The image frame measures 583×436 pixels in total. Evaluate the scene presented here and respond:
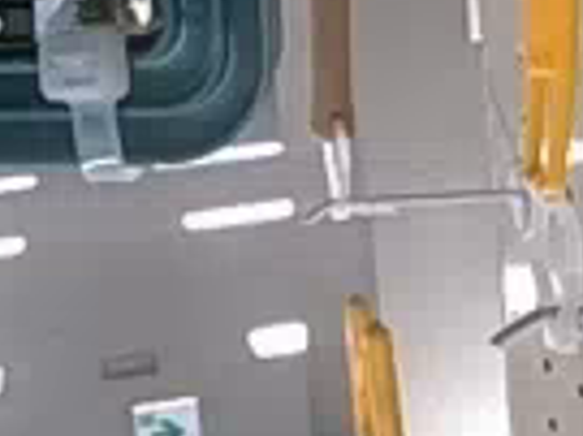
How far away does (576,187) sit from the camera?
1.340 feet

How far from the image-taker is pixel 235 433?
11.066 ft

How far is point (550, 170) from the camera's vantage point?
246mm

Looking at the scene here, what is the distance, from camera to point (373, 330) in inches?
16.79

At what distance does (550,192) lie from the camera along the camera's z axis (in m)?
0.249

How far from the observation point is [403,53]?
2477 mm
